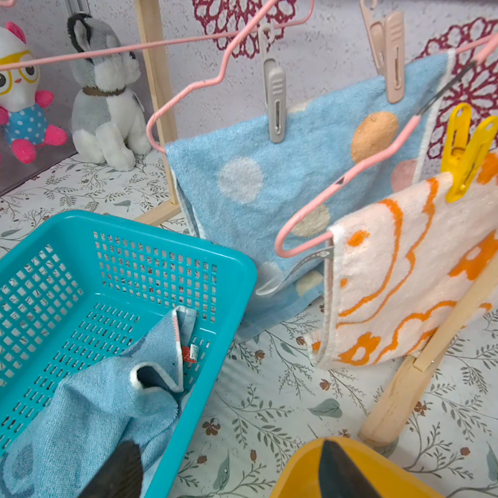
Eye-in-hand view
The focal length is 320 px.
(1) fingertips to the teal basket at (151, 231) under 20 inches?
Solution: Yes
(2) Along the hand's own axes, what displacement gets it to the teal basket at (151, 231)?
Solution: Left 3.6 inches / down 1.1 inches / forward 11.2 inches
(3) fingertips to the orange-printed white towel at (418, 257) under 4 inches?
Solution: No
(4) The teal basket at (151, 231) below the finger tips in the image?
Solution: No
